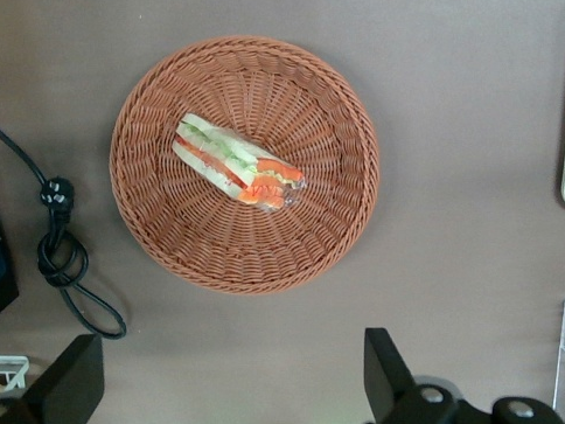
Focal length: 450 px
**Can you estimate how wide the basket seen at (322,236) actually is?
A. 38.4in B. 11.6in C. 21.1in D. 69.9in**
B. 11.6in

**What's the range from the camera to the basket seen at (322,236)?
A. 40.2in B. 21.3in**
B. 21.3in

